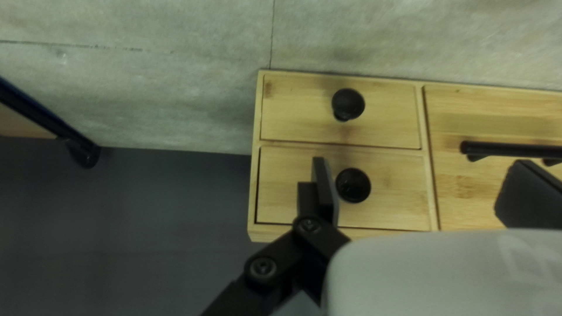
does the point at x=512, y=106 sit closer to the lens than the point at x=51, y=128 does
A) Yes
B) No
A
Tell me: the point at x=51, y=142 or the point at x=379, y=173, which is nearer the camera?
A) the point at x=51, y=142
B) the point at x=379, y=173
B
How far into the scene is the point at x=228, y=262, counting from the camera?
A) 46 inches
B) 22 inches
B
camera to the point at x=130, y=73 longer than camera to the point at x=414, y=267?
A) Yes
B) No
A
Can you measure the point at x=228, y=262 to the point at x=51, y=128?
A) 20 inches
B) 28 inches
C) 14 inches
C
If you measured straight from the point at x=512, y=106 to the point at x=130, y=73 with a ruler, what would you get?
A) 9 inches
B) 51 inches
C) 28 inches
D) 16 inches
D
distance the point at x=379, y=173 and the point at x=51, y=142
A) 14 inches
B) 70 inches
C) 24 inches
D) 41 inches
C
